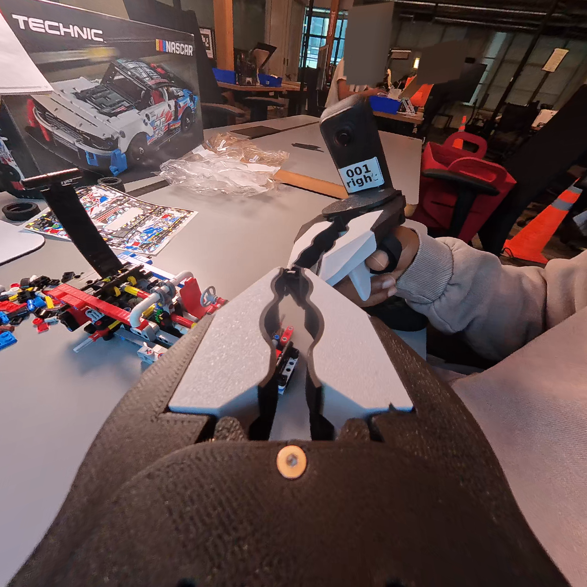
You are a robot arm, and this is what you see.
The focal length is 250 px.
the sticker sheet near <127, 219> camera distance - 437 millimeters.
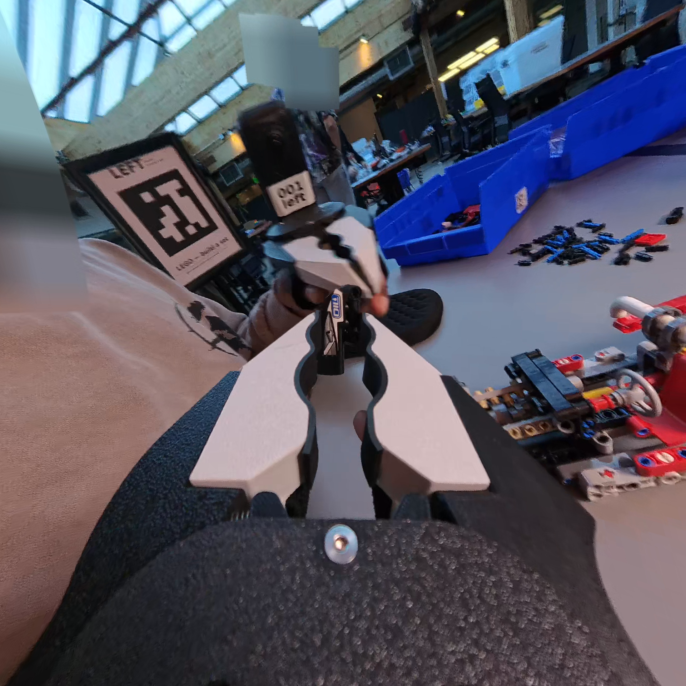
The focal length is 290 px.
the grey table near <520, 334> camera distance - 279 millimeters.
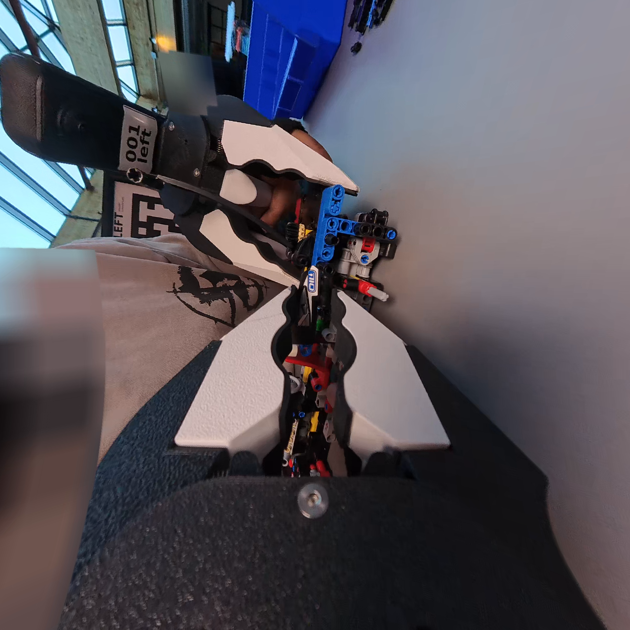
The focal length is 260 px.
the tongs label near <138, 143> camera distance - 184 millimeters.
